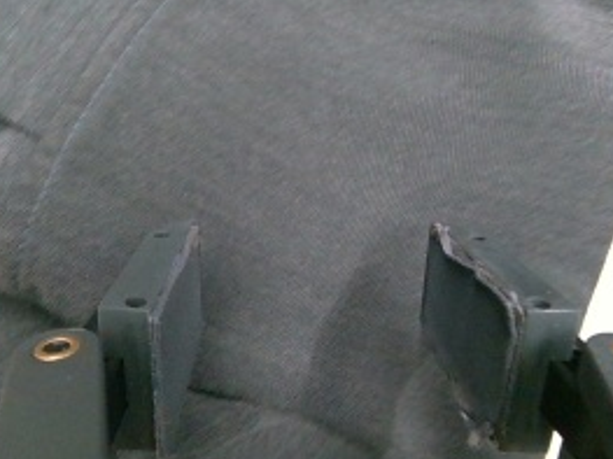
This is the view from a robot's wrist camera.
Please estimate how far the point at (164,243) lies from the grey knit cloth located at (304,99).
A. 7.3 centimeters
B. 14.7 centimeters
A.
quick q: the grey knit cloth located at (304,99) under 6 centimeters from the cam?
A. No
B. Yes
A.
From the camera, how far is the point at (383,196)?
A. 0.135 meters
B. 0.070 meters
A.
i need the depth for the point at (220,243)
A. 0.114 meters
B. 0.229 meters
A.
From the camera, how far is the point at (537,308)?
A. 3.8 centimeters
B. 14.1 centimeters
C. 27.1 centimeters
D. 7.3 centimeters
D.
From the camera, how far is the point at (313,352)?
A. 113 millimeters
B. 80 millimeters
A.
